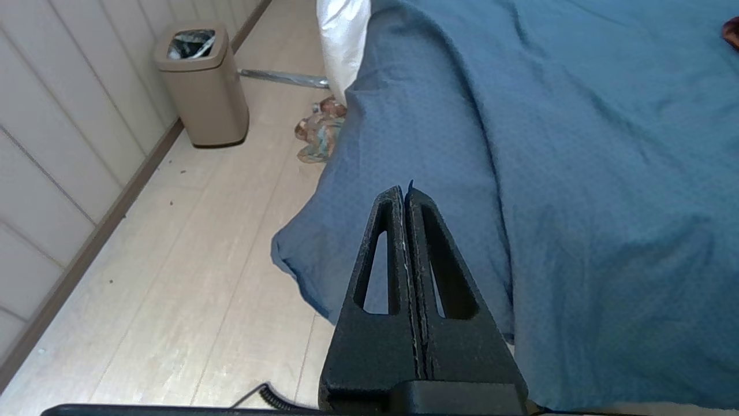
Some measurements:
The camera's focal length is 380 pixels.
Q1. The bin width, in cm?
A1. Around 21.5 centimetres

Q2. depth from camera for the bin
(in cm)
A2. Around 109.7 centimetres

